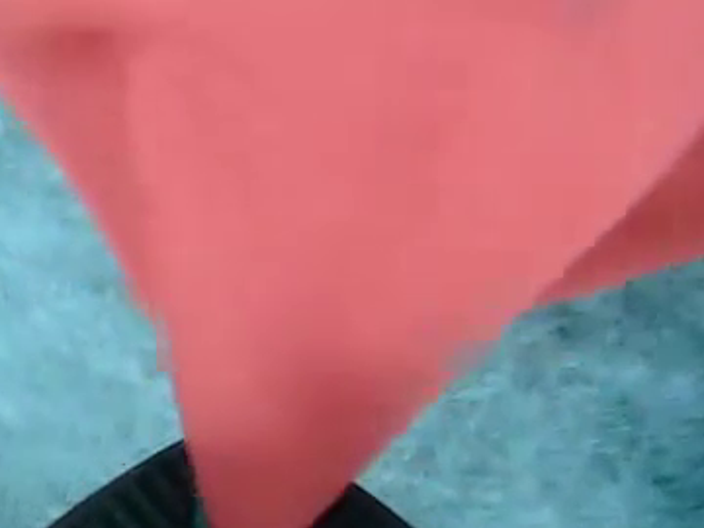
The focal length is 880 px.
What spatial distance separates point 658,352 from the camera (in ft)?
0.446

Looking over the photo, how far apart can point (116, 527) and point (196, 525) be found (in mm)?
14

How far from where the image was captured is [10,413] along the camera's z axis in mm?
183

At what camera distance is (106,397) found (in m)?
0.173

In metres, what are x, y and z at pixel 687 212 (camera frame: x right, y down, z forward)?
(0.041, -0.006, 0.113)

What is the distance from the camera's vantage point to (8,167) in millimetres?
148

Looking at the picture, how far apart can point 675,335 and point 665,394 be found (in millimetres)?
12

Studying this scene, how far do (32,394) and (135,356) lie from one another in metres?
0.030

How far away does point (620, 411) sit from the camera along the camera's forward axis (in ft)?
0.472

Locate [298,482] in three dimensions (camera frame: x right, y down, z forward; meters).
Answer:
(-0.007, 0.029, 0.115)

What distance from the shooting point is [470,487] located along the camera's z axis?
0.163m

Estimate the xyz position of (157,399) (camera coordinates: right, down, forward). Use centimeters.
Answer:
(-3.8, 2.7, 16.9)

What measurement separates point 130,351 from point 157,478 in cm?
5.2

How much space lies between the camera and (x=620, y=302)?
0.434 ft

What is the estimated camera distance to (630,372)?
139 mm

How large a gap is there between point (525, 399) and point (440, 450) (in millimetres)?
21

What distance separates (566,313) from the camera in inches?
5.35
